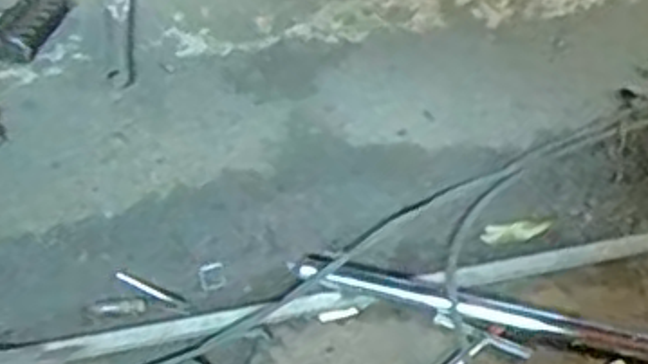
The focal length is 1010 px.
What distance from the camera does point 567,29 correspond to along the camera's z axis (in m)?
1.025

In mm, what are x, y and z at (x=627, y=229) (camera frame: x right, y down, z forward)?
(255, 41, 878)

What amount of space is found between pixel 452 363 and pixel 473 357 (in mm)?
16

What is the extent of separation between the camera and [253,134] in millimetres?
889

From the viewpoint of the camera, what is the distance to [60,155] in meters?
0.853

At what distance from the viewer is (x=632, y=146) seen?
0.908 metres

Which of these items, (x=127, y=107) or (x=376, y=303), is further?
(x=127, y=107)

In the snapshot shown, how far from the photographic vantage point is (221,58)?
3.177 ft

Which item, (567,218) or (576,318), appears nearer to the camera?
(576,318)

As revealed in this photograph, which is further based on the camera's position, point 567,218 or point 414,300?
point 567,218

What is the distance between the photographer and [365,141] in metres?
0.888

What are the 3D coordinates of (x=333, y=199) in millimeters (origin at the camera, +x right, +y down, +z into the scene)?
(7, 14, 852)

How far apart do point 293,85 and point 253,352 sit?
0.287 meters

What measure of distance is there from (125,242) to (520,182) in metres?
0.337

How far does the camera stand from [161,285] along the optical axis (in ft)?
2.628

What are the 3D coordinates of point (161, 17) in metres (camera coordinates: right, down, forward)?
(-0.163, -0.166, 1.014)

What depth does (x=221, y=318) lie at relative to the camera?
2.550 ft

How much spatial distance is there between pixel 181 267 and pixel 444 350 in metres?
0.218

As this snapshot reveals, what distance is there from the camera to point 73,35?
3.207 feet

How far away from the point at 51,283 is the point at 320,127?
10.73 inches

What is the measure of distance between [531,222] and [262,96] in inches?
10.39
